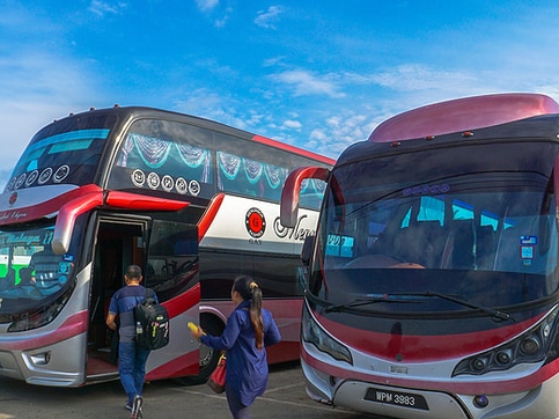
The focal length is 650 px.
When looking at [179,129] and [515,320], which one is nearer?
[515,320]

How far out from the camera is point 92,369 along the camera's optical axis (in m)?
8.54

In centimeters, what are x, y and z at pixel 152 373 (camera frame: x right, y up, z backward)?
(-179, -230, -896)

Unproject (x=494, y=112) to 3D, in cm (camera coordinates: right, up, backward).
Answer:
(233, 105, -733)

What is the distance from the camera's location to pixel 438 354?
607 centimetres

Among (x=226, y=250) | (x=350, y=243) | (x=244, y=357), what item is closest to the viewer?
(x=244, y=357)

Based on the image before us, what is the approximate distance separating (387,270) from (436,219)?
709mm

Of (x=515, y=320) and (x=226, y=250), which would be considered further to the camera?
(x=226, y=250)

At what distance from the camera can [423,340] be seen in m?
6.17

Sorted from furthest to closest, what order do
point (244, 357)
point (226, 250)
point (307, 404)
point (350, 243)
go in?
point (226, 250), point (307, 404), point (350, 243), point (244, 357)

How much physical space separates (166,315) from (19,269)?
264cm

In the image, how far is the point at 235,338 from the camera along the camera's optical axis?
18.6 ft

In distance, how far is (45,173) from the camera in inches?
356

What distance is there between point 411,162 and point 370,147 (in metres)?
0.66

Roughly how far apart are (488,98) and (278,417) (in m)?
4.50

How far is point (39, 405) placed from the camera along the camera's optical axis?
8.20 m

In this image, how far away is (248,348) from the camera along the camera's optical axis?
572 cm

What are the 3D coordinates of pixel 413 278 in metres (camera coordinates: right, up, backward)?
(1.32, -0.68, -6.50)

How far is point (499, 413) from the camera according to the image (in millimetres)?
5823

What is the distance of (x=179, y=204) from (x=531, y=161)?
495 cm

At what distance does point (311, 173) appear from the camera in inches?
316

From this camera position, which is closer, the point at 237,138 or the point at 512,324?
the point at 512,324

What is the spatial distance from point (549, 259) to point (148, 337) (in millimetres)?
4241
